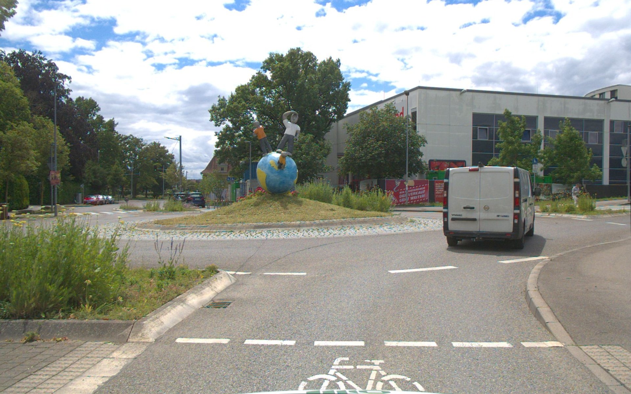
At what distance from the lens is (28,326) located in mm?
5568

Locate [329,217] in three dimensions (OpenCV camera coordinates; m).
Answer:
(0.32, 0.83, 19.29)

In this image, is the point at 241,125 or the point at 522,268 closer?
the point at 522,268

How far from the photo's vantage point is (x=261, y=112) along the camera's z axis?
193 ft

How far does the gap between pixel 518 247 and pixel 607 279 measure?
4.59m

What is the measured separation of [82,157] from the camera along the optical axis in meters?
77.9

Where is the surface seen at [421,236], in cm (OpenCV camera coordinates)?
(295, 120, 1548)

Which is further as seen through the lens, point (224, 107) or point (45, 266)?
point (224, 107)

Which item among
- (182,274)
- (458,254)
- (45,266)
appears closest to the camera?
(45,266)

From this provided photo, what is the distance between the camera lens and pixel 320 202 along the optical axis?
22988mm

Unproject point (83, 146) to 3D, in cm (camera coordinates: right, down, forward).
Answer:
(-3481, -666, 7791)

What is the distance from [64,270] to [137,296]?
38.7 inches

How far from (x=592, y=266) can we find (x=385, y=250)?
185 inches

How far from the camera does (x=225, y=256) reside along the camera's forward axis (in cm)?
1175

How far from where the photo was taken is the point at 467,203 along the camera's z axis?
1255 cm

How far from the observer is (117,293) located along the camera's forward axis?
673 centimetres

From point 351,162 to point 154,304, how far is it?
3532 centimetres

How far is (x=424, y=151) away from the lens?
1919 inches

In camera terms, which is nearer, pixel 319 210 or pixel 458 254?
pixel 458 254

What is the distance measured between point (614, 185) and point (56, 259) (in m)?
50.4

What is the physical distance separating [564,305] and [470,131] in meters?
45.6

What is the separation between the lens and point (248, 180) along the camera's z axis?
66540 mm

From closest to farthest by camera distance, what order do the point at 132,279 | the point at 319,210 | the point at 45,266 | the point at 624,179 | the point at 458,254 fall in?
the point at 45,266, the point at 132,279, the point at 458,254, the point at 319,210, the point at 624,179
